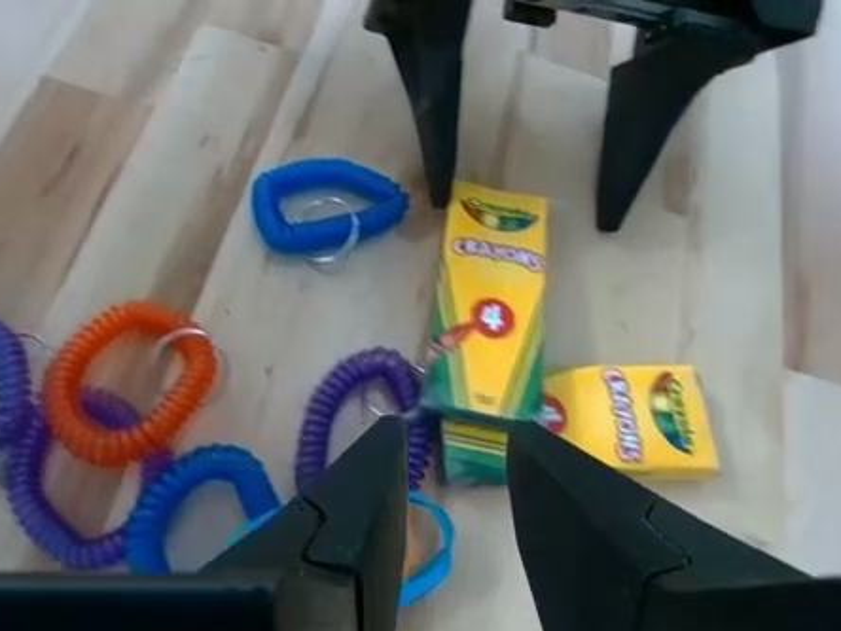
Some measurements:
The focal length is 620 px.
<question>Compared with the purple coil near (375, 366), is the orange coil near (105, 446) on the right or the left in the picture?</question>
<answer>left</answer>
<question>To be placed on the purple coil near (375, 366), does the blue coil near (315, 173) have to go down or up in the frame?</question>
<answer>down</answer>
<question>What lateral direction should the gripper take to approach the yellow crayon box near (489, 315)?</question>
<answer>right</answer>
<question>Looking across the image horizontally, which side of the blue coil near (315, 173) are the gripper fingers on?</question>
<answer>right</answer>
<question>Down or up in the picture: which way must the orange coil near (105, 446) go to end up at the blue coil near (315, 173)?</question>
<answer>up</answer>
